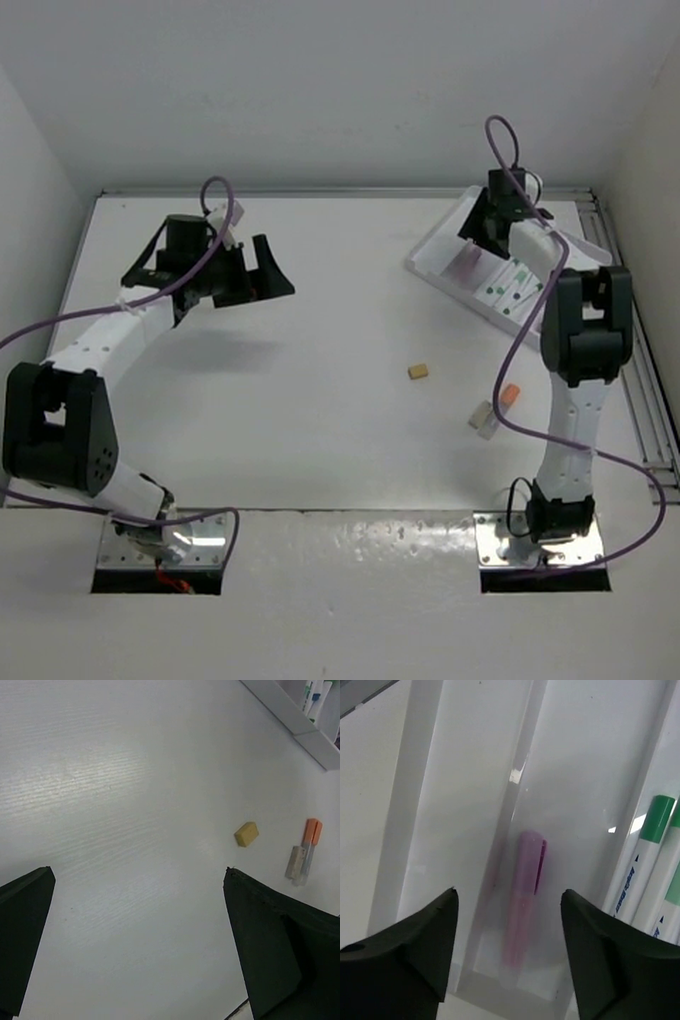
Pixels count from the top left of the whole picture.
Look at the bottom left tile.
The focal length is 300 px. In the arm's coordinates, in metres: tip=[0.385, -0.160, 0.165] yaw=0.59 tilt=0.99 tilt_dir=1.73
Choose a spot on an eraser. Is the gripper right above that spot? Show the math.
Eraser: at (246, 833)
Going straight down, the gripper lands at: (52, 857)
Offset right in the image: about 0.260 m
Offset up in the image: about 0.021 m
Image right, in the arm's axes = (cos(yaw), sin(yaw)) = (cos(0.59), sin(0.59)) = (0.831, 0.556)
Image up, in the arm's axes = (-sin(yaw), cos(yaw)) = (-0.556, 0.831)
Move = offset right * image right + offset up * image up = 0.260 * (0.831, 0.556) + 0.021 * (-0.556, 0.831) = (0.204, 0.162) m
Target = tip + move = (0.385, -0.160) + (0.204, 0.162) = (0.589, 0.002) m
Length of the move = sqrt(0.204^2 + 0.162^2) = 0.260 m
Lined up (within 0.02 m)? 0.260 >= 0.02, so no
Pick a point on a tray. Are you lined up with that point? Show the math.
Tray: at (283, 711)
Going straight down, the gripper lands at: (52, 857)
Offset right in the image: about 0.322 m
Offset up in the image: about 0.196 m
Image right, in the arm's axes = (cos(yaw), sin(yaw)) = (cos(0.59), sin(0.59)) = (0.831, 0.556)
Image up, in the arm's axes = (-sin(yaw), cos(yaw)) = (-0.556, 0.831)
Move = offset right * image right + offset up * image up = 0.322 * (0.831, 0.556) + 0.196 * (-0.556, 0.831) = (0.159, 0.342) m
Target = tip + move = (0.385, -0.160) + (0.159, 0.342) = (0.544, 0.182) m
Length of the move = sqrt(0.159^2 + 0.342^2) = 0.377 m
Lined up (within 0.02 m)? 0.377 >= 0.02, so no
